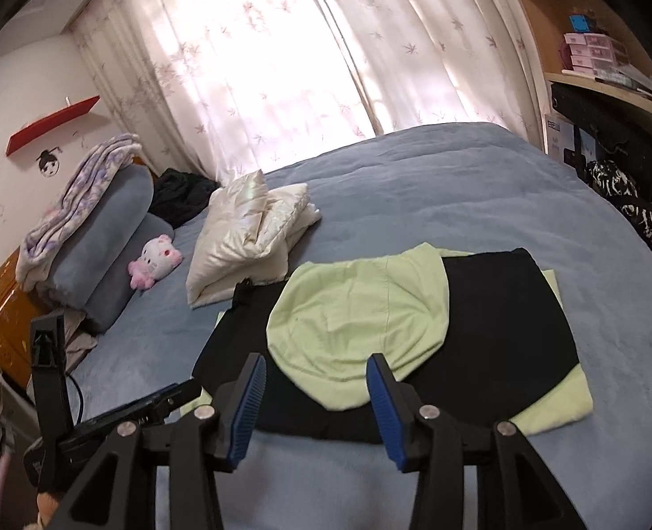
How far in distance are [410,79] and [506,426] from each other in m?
1.334

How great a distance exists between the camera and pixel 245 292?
52.5 centimetres

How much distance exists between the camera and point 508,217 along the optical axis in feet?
1.490

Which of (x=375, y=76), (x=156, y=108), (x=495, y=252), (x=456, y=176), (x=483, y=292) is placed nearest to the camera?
(x=483, y=292)

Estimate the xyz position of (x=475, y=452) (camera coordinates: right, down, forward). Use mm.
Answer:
(48, 56, 60)

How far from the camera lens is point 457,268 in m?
0.392

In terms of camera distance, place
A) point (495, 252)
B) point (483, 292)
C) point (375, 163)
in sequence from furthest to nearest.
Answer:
point (375, 163) > point (495, 252) > point (483, 292)

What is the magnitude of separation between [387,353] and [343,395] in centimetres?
7.4

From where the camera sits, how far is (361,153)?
1.055m

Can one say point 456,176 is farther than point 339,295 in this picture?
Yes

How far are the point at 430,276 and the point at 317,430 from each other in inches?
10.68

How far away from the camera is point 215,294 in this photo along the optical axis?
58.4cm

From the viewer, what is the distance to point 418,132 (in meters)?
1.034

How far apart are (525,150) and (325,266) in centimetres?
76.2

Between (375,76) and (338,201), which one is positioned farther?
(375,76)

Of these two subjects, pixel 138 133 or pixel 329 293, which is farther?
pixel 138 133

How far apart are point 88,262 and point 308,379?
85.5 centimetres

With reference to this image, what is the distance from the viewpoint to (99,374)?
0.526 meters

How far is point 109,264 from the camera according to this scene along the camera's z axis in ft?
2.491

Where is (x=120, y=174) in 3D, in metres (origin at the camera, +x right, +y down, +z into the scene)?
(-0.779, -0.369, 0.787)

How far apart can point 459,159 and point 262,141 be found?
1.017m

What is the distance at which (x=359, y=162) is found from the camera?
37.94 inches

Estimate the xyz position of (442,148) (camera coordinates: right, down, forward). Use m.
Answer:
(0.401, -0.410, 0.824)
